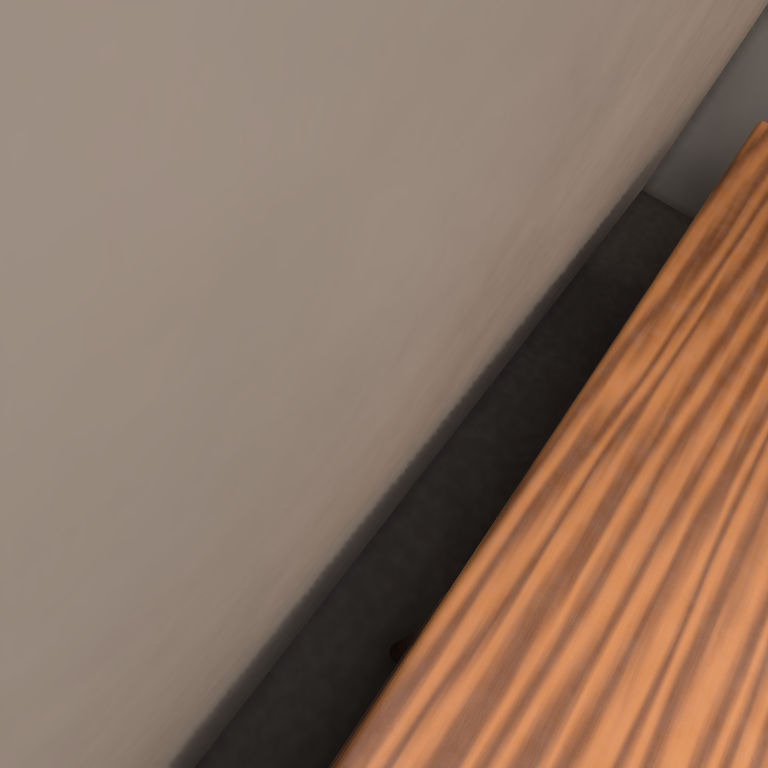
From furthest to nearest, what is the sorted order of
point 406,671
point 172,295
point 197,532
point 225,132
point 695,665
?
point 695,665
point 406,671
point 197,532
point 172,295
point 225,132

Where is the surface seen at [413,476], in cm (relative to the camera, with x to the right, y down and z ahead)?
(8.2, 25.8, 156.3)

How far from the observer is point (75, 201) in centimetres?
12.3

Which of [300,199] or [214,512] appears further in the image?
[214,512]

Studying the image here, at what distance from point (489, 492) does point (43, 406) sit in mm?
1752

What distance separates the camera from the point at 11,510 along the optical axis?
170mm

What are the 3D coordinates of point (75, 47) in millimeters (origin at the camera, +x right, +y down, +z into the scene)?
(-57, -62, 103)

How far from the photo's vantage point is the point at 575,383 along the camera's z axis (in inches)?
81.24

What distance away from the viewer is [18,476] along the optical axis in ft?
0.535

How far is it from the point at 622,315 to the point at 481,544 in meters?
1.591

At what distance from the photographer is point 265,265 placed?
207 mm

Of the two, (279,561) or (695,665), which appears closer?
(279,561)

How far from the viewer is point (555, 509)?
40.43 inches

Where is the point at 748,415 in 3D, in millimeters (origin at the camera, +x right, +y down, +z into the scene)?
(770, 67, 1184)

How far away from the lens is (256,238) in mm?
191

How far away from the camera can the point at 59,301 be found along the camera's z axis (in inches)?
5.36

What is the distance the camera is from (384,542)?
1695 mm

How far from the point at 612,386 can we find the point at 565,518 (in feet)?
1.054

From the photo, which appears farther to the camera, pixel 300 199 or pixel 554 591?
pixel 554 591

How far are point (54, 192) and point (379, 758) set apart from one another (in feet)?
2.971

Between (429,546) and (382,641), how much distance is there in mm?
302

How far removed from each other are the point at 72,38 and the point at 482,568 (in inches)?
37.93

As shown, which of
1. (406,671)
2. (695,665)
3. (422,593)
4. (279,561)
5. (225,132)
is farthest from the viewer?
(422,593)
